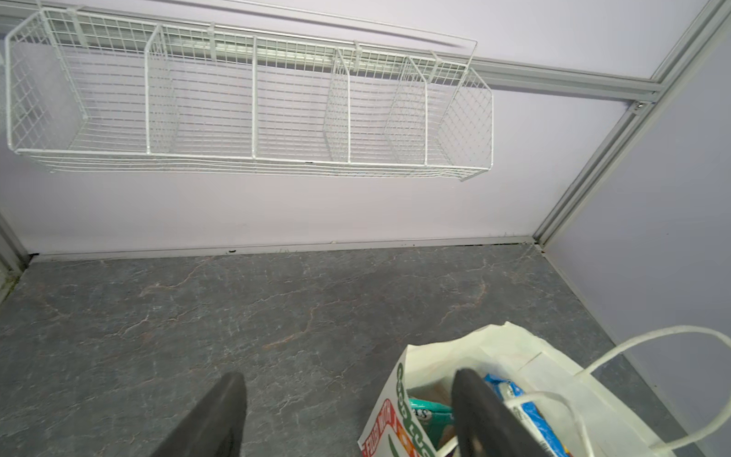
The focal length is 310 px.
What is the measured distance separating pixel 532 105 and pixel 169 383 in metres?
0.772

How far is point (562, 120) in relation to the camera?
663 millimetres

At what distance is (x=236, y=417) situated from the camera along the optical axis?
0.088 metres

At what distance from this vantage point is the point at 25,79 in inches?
14.33

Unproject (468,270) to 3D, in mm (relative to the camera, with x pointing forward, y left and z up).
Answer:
(741, -235, -89)

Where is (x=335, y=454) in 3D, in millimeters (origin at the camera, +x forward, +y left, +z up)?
(436, 44, -290)

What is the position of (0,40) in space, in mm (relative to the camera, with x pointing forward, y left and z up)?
(327, 436, 209)

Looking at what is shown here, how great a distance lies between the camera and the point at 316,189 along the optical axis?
616 mm

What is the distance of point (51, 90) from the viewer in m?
0.382

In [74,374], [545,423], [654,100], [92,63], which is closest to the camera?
[545,423]

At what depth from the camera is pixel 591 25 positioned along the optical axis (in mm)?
532

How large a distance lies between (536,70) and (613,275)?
50.0 cm

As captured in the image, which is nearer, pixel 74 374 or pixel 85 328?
pixel 74 374

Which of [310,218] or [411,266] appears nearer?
[310,218]

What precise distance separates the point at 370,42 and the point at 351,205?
0.307 meters

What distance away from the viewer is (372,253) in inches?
28.09

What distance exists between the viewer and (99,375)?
42.9 cm

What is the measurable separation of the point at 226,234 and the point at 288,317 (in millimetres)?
216

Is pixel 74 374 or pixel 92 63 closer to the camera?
pixel 92 63

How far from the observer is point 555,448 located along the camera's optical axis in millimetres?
301

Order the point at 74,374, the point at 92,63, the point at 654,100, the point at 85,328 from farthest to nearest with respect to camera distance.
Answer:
1. the point at 654,100
2. the point at 85,328
3. the point at 74,374
4. the point at 92,63

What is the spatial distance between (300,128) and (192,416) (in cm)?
48.8

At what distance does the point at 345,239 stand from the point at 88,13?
21.63 inches
